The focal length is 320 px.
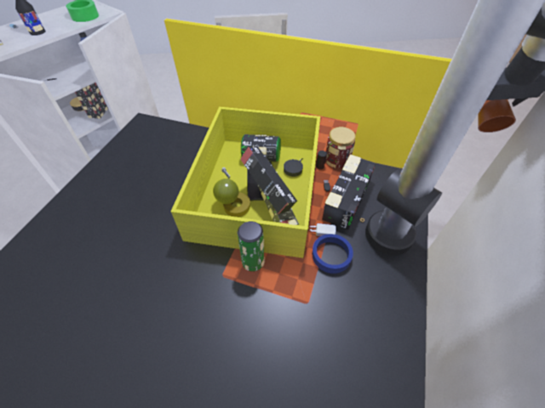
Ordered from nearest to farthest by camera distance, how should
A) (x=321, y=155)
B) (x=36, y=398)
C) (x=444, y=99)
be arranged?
(x=444, y=99) → (x=36, y=398) → (x=321, y=155)

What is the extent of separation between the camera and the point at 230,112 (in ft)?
3.091

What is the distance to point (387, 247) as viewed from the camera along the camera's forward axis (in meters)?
0.739

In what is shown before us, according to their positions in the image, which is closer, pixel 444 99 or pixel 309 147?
pixel 444 99

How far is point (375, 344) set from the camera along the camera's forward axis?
633 mm

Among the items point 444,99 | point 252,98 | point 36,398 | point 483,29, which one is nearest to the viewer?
point 483,29

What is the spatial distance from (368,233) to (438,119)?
1.120ft

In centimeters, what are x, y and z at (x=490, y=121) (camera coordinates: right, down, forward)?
(53.7, -20.3, 78.0)

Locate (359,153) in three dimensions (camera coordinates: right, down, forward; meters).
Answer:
(0.367, -0.213, 1.327)

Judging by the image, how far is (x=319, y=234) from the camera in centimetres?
78.6

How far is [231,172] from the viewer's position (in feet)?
3.063

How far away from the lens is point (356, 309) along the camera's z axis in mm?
677

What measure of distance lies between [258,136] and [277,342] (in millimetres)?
554

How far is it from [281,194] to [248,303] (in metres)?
0.256

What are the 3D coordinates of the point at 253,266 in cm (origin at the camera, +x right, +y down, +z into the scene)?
(-4.3, 14.1, 71.0)

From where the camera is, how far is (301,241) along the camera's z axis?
703 mm

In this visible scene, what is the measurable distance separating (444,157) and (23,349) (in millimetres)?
877

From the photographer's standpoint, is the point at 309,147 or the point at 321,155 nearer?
the point at 321,155

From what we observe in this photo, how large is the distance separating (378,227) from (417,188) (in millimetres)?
184

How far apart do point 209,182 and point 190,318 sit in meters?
0.389

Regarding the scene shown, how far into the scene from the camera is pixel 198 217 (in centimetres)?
69.3

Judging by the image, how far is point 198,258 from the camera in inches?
29.72

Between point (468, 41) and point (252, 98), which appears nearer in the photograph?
point (468, 41)
